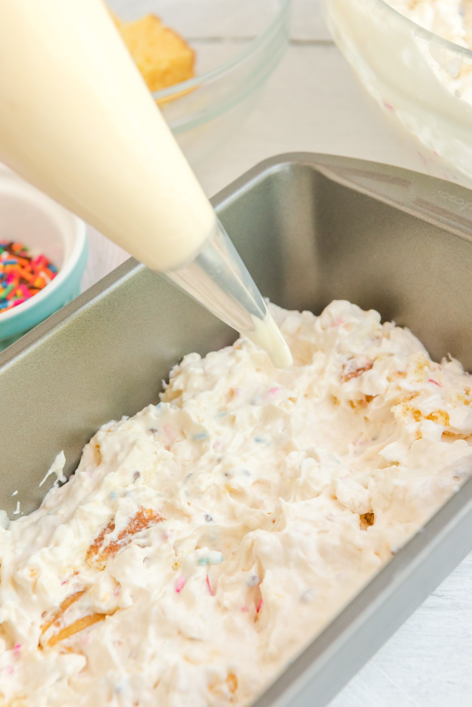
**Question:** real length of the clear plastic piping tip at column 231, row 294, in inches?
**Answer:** 1.8 inches end to end.

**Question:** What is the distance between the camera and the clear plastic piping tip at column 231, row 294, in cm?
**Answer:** 33.6 centimetres from the camera.

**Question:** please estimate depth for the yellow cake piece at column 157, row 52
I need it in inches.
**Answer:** Depth: 21.0 inches.

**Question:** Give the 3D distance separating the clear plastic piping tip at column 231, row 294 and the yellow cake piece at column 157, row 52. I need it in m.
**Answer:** Just about 0.240 metres.

